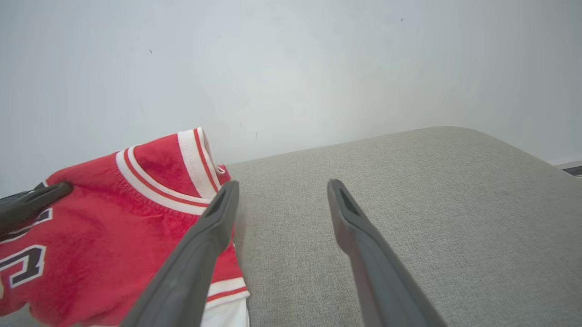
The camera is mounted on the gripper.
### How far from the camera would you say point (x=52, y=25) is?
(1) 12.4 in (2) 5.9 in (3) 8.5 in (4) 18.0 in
4

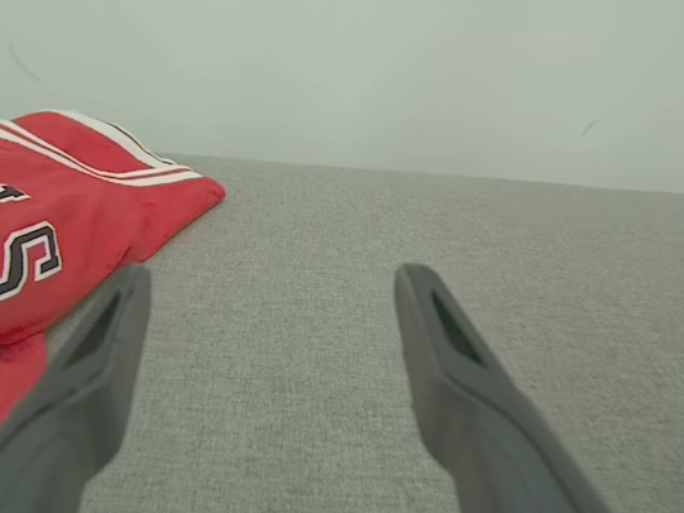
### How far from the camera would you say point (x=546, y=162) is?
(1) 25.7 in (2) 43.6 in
1

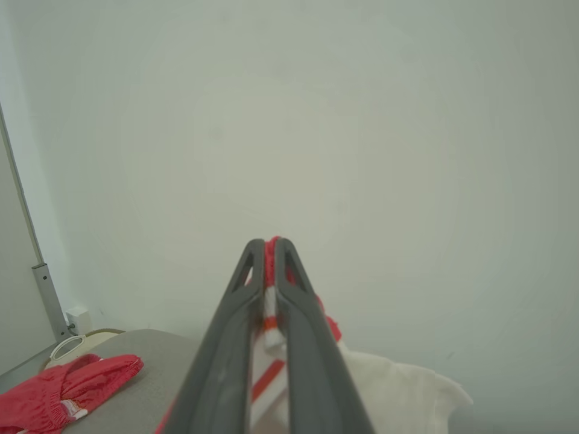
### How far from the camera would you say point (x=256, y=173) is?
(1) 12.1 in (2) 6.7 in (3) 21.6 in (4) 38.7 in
3

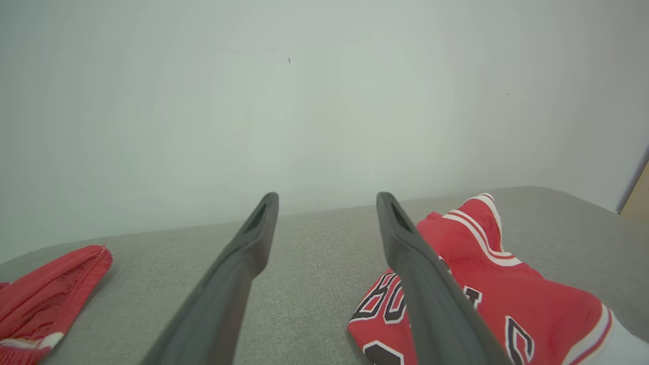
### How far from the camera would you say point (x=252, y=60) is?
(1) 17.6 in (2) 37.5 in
1

